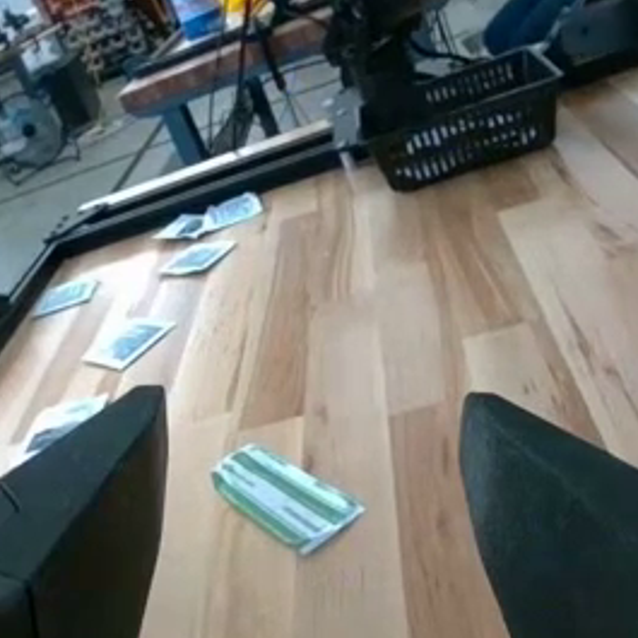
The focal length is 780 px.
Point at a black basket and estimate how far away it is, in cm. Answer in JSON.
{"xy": [489, 102], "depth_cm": 62.1}
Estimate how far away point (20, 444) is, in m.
0.503
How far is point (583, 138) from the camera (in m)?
0.627
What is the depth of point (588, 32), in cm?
49.1
